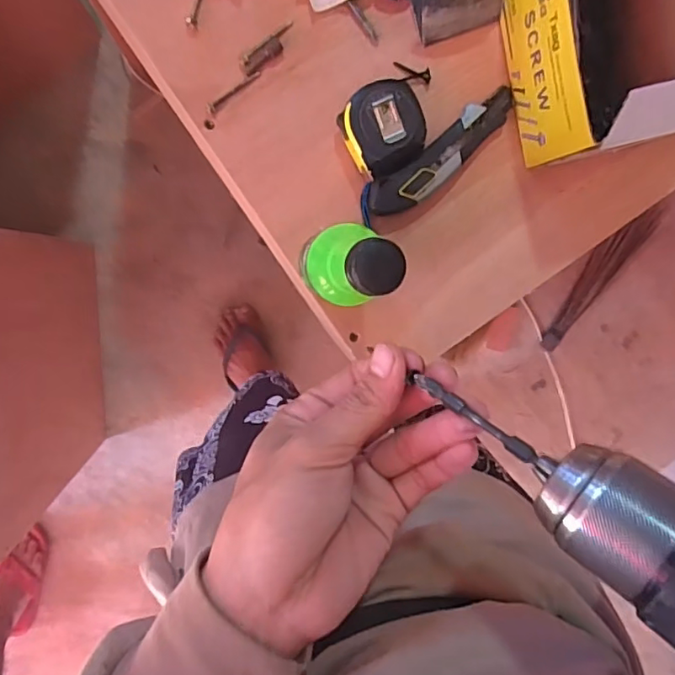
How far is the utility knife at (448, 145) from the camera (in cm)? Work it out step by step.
Edge pixels: (368, 213), (512, 99)
Physical span across the view ≈ 15.5 cm
Apparent span = sqrt((512 - 368)^2 + (213 - 99)^2) = 184 px
Focal length ≈ 560 px
Distance from the camera = focal length * physical span / apparent span = 560 * 15.5 / 184 = 47.2 cm
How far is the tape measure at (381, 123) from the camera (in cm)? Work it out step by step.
Edge pixels: (363, 86), (400, 169)
Physical span across the view ≈ 7.5 cm
Apparent span = sqrt((400 - 363)^2 + (169 - 86)^2) = 91 px
Distance from the camera = focal length * physical span / apparent span = 560 * 7.5 / 91 = 46.2 cm
